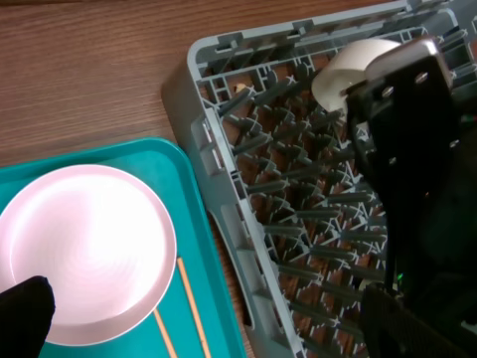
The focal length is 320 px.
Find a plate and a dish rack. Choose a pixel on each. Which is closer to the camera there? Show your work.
Plate: at (83, 234), depth ≈ 35.3 cm
Dish rack: at (293, 207), depth ≈ 43.4 cm
Comparison: 35.3 < 43.4
Closer to the camera: plate
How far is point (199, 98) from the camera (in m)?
0.32
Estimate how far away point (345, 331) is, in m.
0.42
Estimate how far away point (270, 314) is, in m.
0.35
